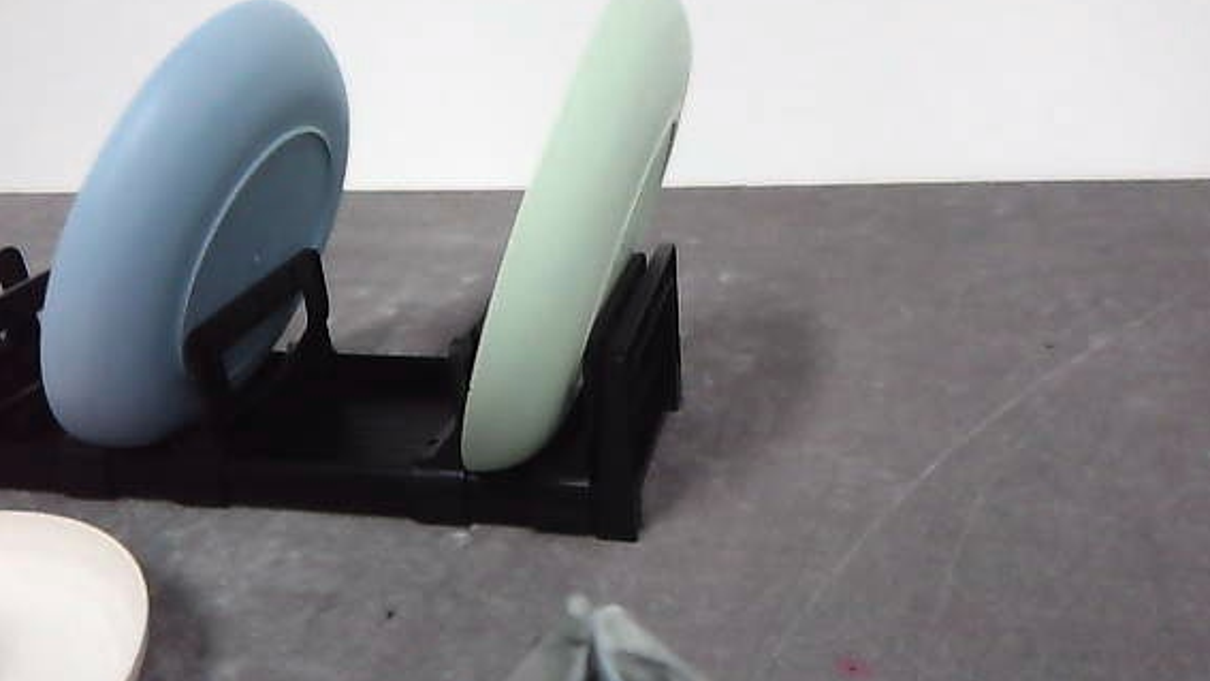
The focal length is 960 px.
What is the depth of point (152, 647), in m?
0.34
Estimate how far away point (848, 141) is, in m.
0.73
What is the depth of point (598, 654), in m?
0.11
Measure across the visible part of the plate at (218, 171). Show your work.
Physical span ≈ 18.2 cm
Edges: (51, 411), (324, 42)
Apparent span = √((324 - 51)² + (411 - 42)²) = 459 px
